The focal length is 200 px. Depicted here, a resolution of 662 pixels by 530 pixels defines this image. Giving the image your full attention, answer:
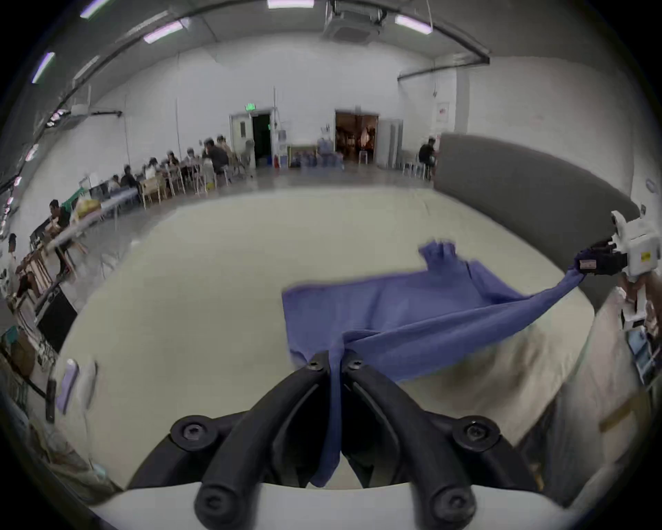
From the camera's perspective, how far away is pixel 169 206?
3.048 m

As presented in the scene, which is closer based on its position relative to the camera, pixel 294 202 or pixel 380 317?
pixel 380 317

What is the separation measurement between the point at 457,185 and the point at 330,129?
621.1cm

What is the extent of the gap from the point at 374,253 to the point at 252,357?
43.1 centimetres

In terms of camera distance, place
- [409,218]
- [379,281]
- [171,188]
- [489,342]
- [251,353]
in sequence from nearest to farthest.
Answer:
[489,342], [251,353], [379,281], [409,218], [171,188]

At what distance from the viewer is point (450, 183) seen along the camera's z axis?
3.918 ft

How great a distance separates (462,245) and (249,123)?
7.051 m

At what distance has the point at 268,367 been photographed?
0.282 meters

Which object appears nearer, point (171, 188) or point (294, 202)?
point (294, 202)

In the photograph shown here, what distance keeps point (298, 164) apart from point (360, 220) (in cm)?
593.9

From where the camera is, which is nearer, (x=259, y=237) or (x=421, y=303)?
(x=421, y=303)

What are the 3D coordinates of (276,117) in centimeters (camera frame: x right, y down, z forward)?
(-180.2, -484.9, 508.7)

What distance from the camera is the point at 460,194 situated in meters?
1.126

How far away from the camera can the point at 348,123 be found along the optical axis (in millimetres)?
5998

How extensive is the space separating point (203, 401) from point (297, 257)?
0.428m

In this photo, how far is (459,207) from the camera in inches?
40.82

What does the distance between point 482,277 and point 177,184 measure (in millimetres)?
6024

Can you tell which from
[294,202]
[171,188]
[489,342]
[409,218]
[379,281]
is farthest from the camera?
[171,188]

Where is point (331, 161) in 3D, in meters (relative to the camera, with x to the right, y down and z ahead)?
(0.004, -3.307, 5.679)

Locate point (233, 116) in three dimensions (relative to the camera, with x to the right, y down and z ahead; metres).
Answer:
(-3.171, -4.865, 4.659)

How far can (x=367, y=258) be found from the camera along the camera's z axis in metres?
0.551

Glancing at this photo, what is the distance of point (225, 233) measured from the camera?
0.697 meters

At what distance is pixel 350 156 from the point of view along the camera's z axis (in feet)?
22.451
